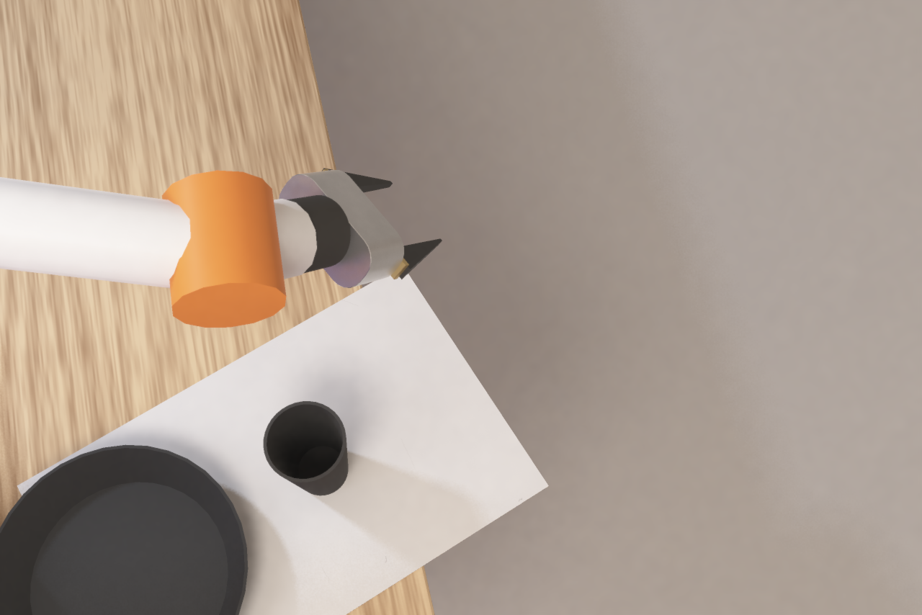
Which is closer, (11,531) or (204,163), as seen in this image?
(11,531)

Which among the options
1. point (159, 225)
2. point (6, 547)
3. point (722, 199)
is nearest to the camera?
point (159, 225)

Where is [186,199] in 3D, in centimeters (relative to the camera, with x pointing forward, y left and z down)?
(75.9, 19.4, -7.7)

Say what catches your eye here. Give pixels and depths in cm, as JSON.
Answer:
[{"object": "cup", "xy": [307, 447], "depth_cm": 104.4}]

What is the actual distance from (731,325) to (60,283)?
44.23 inches

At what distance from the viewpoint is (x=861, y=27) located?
6.671ft

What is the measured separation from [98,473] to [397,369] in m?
0.305

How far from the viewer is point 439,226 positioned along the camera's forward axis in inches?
74.59

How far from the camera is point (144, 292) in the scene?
3.673 ft

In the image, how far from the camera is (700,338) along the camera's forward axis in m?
1.812

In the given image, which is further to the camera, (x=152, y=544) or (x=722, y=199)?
(x=722, y=199)

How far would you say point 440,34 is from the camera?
2040 mm

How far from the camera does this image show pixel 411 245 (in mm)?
945

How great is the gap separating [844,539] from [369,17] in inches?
49.74

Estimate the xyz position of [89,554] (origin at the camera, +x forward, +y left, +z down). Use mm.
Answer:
(1017, 353, 235)

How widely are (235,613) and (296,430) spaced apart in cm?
17.1

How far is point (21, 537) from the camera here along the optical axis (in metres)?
1.002

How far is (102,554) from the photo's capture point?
1017 mm
